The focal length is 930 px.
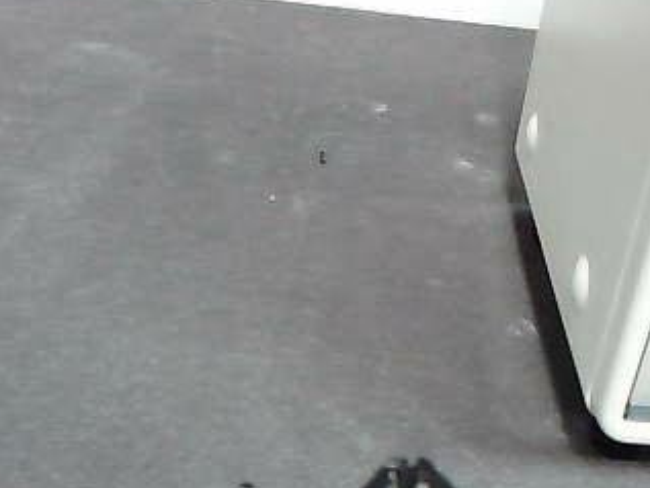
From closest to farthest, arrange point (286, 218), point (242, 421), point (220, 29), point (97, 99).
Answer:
1. point (242, 421)
2. point (286, 218)
3. point (97, 99)
4. point (220, 29)

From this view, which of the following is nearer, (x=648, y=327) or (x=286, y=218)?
(x=648, y=327)

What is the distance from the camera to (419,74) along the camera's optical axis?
60.9 centimetres

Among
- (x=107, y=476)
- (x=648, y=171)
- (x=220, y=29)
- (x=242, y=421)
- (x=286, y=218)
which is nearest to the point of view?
(x=648, y=171)

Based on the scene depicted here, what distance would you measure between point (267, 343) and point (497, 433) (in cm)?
9.2

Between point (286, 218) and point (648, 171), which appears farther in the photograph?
point (286, 218)

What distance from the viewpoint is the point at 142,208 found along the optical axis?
430 millimetres

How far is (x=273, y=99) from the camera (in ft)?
1.823

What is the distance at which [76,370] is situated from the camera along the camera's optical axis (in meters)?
0.328

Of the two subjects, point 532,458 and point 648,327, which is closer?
point 648,327

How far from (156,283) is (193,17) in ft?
1.137

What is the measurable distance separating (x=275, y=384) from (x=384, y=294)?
0.244ft

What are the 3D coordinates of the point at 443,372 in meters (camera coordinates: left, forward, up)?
(-0.044, 0.337, -0.047)

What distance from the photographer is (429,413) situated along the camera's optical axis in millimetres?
317

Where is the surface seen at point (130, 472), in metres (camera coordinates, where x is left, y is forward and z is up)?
(0.059, 0.287, -0.070)

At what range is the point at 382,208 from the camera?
446 mm

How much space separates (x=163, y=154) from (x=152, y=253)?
9.7 cm

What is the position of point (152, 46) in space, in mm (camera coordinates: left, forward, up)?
(109, 618, 126)

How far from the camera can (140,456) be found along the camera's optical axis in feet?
0.961

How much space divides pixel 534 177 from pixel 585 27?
0.267 feet

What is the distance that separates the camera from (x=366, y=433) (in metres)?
0.307

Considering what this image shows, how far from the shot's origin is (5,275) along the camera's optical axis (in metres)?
0.377

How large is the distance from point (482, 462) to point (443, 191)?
19.5 centimetres
